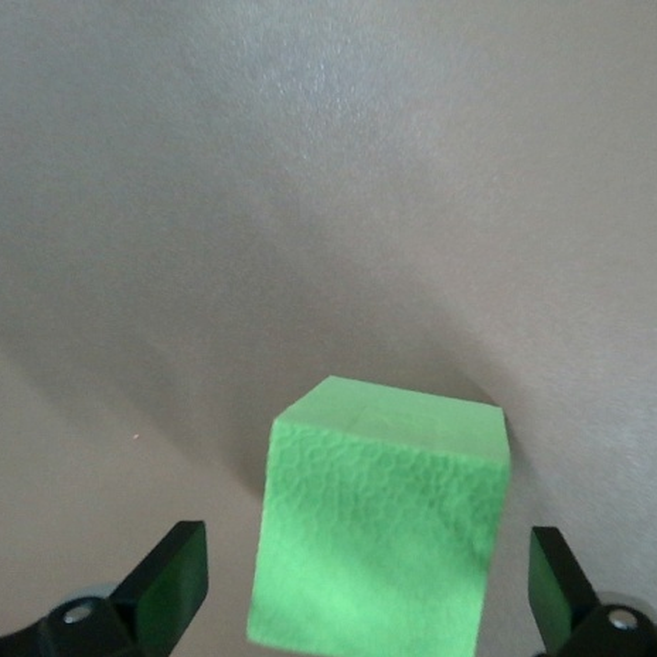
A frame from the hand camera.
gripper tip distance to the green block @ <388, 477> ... 44 mm
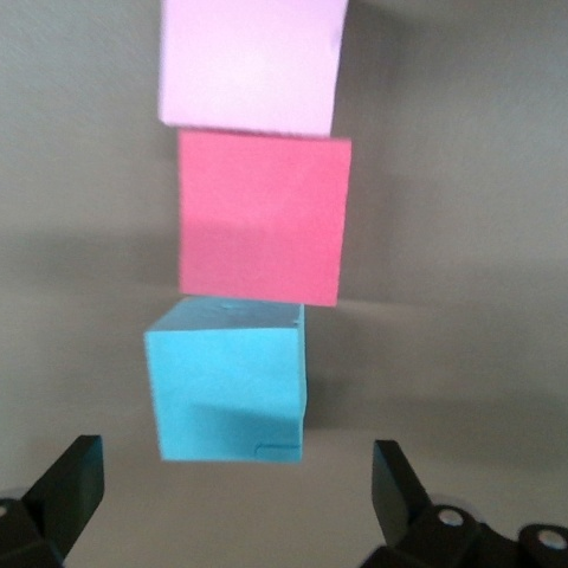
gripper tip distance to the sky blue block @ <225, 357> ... 38 mm
